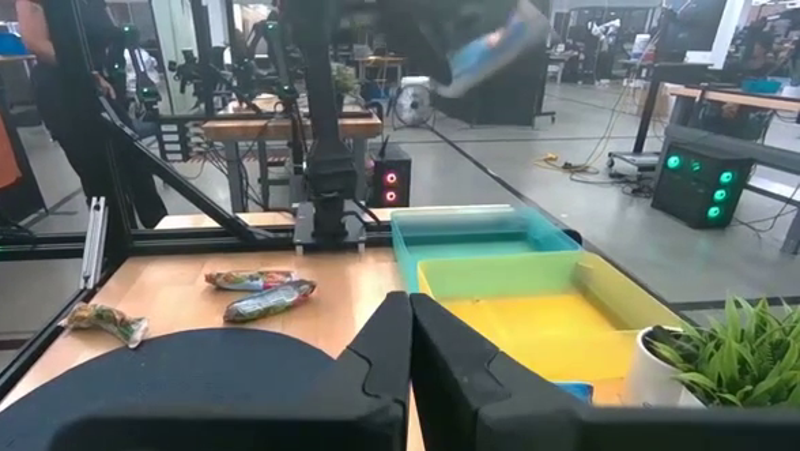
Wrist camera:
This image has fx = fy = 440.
(1) on the wrist cam picture how far up or down is the small potted green plant at pixel (732, 360) from where the fingers aim
Measure in inches.
Solution: 5.4 inches down.
(2) How far forward, along the gripper's axis, is the small potted green plant at pixel (732, 360) from the tips of the jaws (inches)?
Solution: About 6.9 inches.
(3) Do I correct left or right to get aligned with the small potted green plant at pixel (732, 360)?
Solution: Right.
